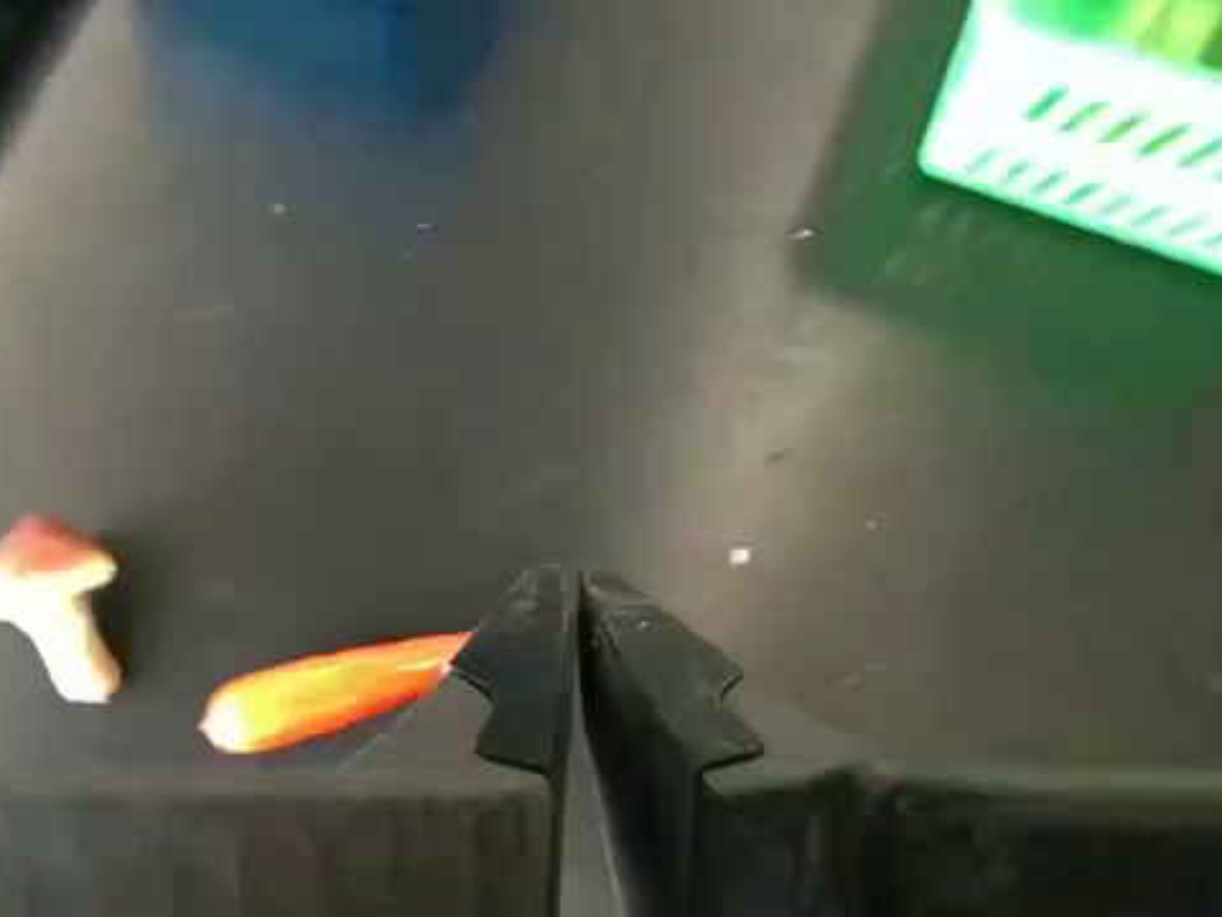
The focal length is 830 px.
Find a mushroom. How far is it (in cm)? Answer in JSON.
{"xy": [26, 584], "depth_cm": 15.4}
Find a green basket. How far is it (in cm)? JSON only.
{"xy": [1101, 128], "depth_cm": 14.8}
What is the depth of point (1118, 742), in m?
0.156
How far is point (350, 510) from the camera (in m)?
0.172
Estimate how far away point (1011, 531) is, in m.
0.165
